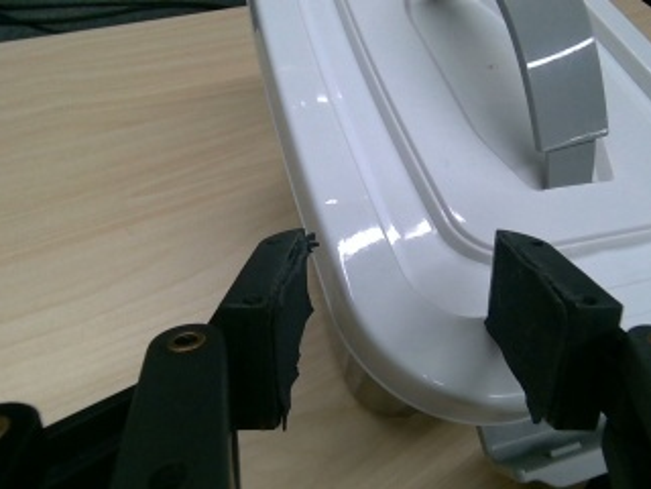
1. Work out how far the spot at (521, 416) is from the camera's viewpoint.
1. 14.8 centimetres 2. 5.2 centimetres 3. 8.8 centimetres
3
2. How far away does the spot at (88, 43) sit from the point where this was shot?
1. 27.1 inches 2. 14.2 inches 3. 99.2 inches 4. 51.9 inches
2
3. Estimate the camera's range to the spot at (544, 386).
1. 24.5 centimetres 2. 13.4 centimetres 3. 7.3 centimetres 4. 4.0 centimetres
3
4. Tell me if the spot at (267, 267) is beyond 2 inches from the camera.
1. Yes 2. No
1
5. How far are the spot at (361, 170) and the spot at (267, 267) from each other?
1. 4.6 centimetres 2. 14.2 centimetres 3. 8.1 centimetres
1
